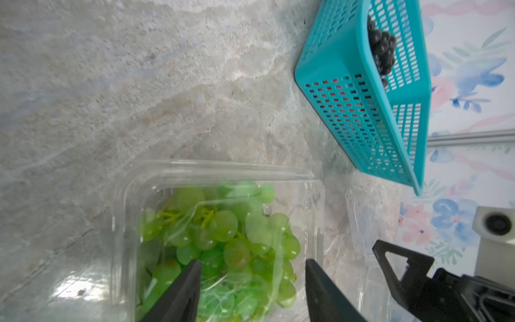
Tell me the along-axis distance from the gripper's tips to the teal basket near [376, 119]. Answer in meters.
Approximately 0.167 m.

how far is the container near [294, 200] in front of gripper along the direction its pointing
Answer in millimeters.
148 mm ahead.

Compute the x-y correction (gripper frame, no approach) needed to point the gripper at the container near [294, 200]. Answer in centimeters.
In the gripper frame, pointing the fingers straight at the container near [294, 200] calls for a shift of 5.8 cm to the right and 7.4 cm down.

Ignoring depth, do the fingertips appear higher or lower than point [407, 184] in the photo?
In the photo, the fingertips appear lower than point [407, 184].

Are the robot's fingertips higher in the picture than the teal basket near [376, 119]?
No.

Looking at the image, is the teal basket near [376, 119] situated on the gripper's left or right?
right

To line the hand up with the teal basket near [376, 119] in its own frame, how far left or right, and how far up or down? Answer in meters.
Move 0.157 m to the right and 0.033 m up.

